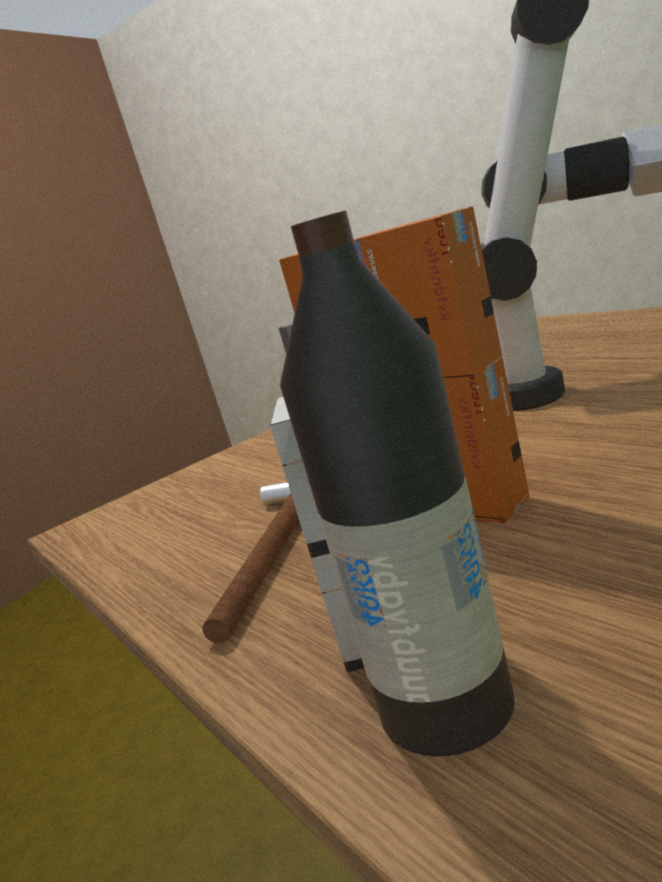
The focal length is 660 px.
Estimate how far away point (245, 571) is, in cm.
63.2
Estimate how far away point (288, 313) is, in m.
3.66
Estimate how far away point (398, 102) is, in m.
2.91
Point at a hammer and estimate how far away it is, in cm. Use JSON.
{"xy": [253, 565], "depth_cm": 64.3}
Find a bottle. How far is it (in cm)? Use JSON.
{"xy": [393, 500], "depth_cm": 34.0}
